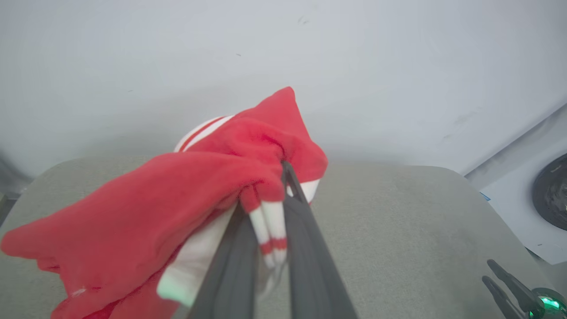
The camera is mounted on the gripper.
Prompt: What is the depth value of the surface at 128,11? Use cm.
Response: I'd estimate 34.3 centimeters.

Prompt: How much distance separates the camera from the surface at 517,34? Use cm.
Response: 48.5 centimeters from the camera.

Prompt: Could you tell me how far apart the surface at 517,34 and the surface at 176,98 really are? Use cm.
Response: I'd say 81.7 centimeters.

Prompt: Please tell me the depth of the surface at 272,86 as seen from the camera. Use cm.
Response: I'd estimate 49.2 centimeters.

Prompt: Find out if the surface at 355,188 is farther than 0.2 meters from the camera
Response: yes

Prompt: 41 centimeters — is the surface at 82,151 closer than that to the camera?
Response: no

